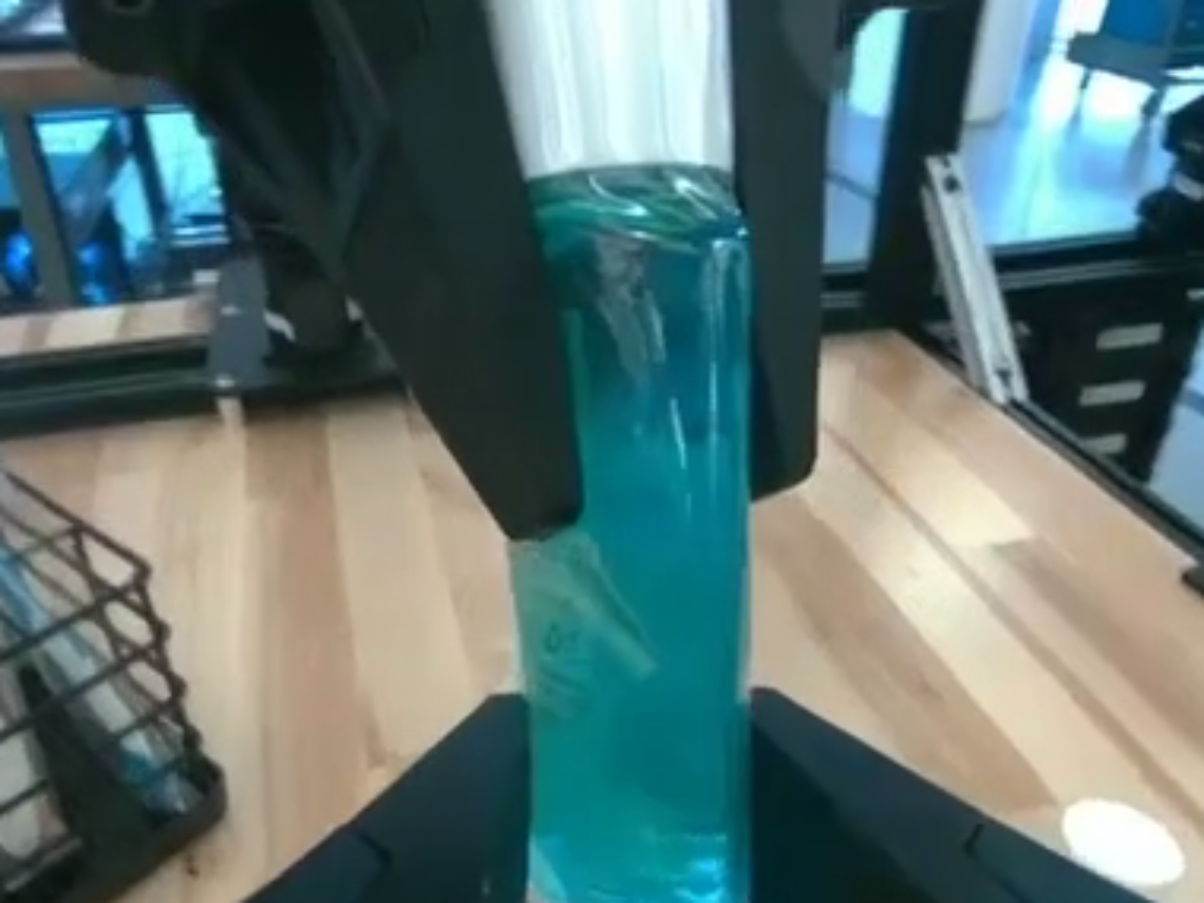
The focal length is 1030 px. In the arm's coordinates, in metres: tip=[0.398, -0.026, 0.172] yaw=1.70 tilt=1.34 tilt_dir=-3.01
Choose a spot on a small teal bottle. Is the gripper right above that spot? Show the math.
Small teal bottle: pixel (635, 581)
Where the gripper would land: (640, 721)
Offset right in the image ≈ -0.001 m
Offset up in the image ≈ -0.008 m, after correcting for the viewing angle (in raw pixels, the point is above the landing spot)
Image right, in the arm's axes = (cos(yaw), sin(yaw)) = (cos(1.70), sin(1.70)) = (-0.129, 0.992)
Image up, in the arm's axes = (-sin(yaw), cos(yaw)) = (-0.992, -0.129)
Move = offset right × image right + offset up × image up = -0.001 × (-0.129, 0.992) + (-0.008) × (-0.992, -0.129) = (0.008, 0.000) m
Target = tip + move = (0.398, -0.026) + (0.008, 0.000) = (0.406, -0.026) m
Length of the move = √(0.008² + 0.000²) = 0.008 m
Lined up (within 0.02 m)? 0.008 < 0.02, so yes
